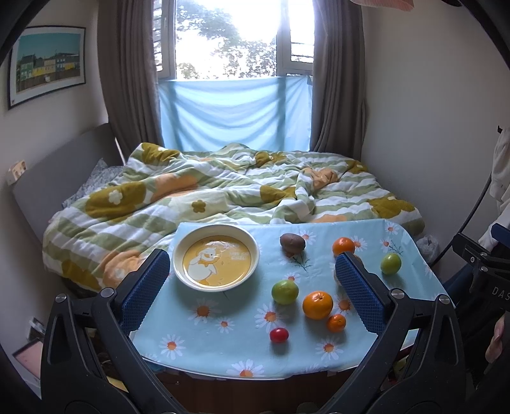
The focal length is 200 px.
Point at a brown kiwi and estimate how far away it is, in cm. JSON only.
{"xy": [292, 243], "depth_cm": 44.5}
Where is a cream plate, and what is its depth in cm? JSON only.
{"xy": [178, 252], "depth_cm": 42.7}
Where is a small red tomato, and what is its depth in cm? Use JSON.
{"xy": [279, 335], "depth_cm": 26.6}
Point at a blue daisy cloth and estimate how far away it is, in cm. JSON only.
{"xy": [223, 344], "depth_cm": 27.1}
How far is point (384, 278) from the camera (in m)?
0.360
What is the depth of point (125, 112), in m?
1.225
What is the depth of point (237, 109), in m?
1.520
